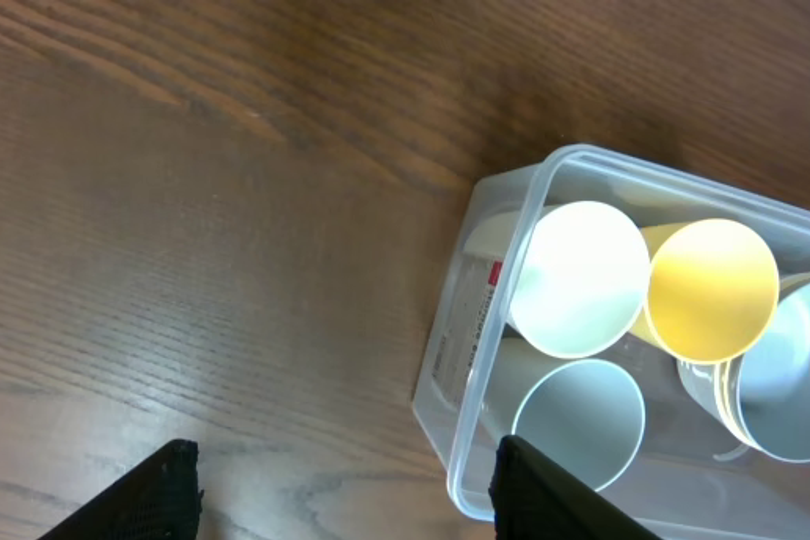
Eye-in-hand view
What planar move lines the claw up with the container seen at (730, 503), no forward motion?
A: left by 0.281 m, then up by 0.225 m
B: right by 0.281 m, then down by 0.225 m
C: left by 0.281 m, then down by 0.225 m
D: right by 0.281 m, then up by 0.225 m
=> B
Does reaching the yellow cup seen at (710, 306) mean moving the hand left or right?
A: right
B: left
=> A
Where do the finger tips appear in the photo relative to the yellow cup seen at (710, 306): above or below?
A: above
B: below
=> B
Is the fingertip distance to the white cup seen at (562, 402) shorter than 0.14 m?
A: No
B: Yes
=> A
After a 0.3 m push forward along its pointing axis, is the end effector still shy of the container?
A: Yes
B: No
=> B
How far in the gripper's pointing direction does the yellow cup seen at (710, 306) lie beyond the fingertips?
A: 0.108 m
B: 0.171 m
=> B
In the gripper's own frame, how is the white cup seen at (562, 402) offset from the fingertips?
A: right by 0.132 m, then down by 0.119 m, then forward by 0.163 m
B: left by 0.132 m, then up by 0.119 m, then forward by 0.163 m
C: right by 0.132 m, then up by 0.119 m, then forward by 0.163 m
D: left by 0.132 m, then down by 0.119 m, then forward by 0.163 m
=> A
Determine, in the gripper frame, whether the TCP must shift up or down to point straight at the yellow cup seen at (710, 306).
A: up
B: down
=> B
